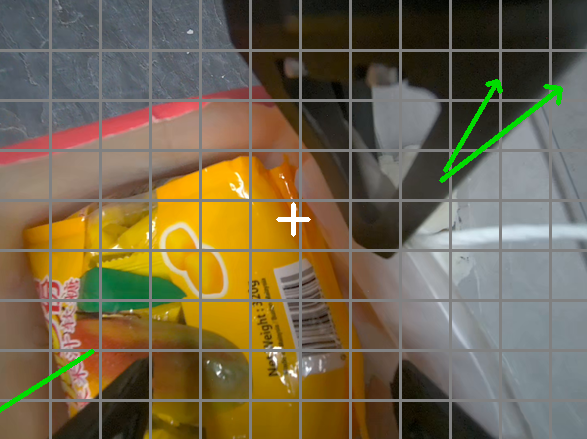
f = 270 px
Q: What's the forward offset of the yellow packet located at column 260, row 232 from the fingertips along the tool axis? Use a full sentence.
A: In the gripper's forward direction, the gap from the tips to the yellow packet located at column 260, row 232 measures 3.8 cm.
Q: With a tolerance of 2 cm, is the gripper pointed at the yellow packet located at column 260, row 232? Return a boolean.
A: False
